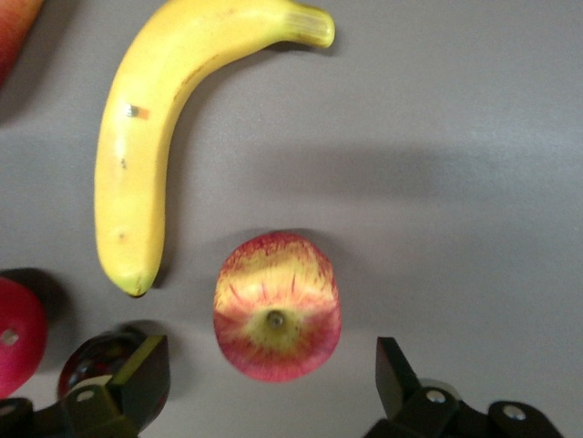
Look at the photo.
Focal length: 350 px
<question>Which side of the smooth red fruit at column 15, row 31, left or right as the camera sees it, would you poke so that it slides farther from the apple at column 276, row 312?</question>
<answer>right</answer>
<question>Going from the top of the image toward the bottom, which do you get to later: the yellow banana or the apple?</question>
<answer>the apple</answer>
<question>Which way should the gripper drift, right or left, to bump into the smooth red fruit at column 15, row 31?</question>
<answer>left</answer>
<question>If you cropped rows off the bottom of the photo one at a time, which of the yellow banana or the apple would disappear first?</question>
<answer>the apple</answer>
